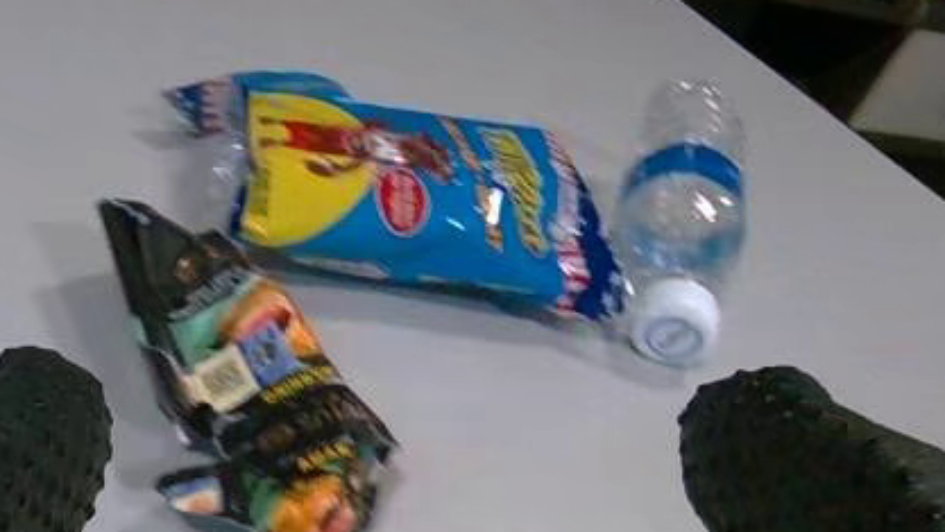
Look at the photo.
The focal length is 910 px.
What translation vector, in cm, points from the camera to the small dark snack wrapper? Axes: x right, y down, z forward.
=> -2.6, 1.7, 25.2
